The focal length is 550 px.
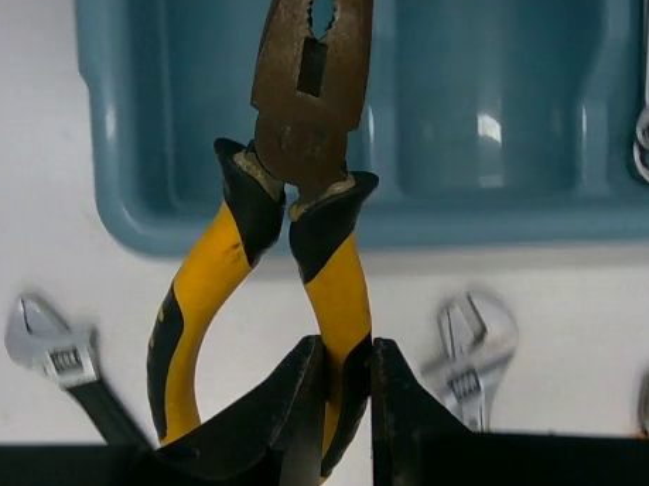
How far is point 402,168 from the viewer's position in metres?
0.335

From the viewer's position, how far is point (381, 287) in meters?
0.355

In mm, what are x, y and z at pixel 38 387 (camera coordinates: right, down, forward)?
(-178, 91, 350)

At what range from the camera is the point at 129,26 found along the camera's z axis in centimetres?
26.5

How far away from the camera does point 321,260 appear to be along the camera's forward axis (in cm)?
11.9

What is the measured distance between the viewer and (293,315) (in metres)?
0.354

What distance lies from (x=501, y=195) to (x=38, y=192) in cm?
28.1

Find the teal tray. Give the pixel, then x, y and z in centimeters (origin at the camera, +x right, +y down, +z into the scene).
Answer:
(130, 215), at (-8.8, -1.2, 26.0)

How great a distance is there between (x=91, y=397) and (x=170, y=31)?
0.220 meters

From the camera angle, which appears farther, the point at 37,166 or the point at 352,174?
the point at 37,166

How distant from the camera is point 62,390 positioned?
350 millimetres

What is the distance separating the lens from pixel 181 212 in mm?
275

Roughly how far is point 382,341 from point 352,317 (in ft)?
0.052

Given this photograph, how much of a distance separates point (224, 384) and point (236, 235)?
25.8 cm

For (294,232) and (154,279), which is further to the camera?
(154,279)

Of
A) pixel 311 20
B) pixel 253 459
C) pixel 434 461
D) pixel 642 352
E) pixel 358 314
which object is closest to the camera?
pixel 434 461

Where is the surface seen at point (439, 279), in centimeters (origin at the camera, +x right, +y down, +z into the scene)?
(7.5, 2.4, 35.6)

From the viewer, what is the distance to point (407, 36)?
33.6cm
